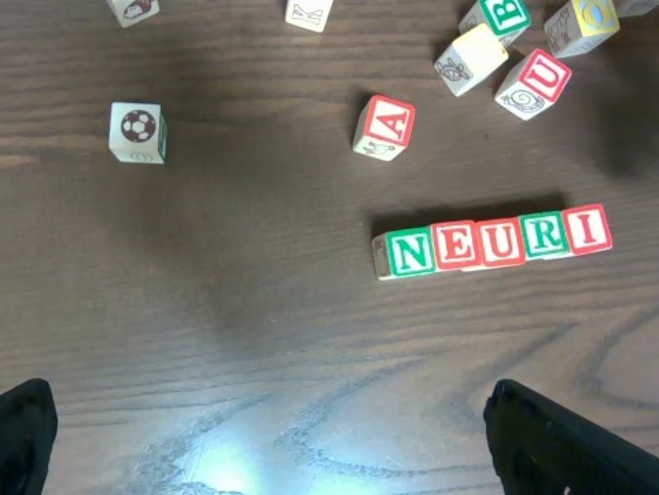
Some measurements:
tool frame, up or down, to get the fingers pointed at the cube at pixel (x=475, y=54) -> up
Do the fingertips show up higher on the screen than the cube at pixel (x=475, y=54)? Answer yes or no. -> no
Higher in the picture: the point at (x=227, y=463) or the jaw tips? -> the jaw tips
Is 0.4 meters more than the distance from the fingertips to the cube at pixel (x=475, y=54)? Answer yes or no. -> yes
